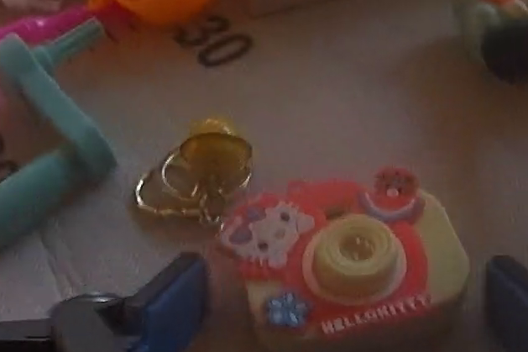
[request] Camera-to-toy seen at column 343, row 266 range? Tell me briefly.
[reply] Somewhere near 13.8 cm.
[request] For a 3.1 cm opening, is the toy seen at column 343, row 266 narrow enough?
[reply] no
